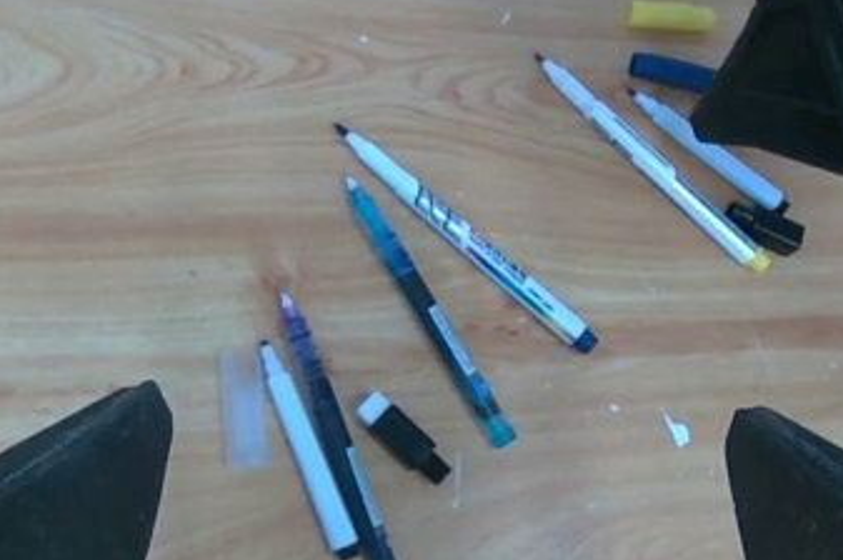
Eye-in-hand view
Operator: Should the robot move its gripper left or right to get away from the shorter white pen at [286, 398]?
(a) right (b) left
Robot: (a) right
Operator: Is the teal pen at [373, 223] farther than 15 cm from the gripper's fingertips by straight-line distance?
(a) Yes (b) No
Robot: (a) Yes
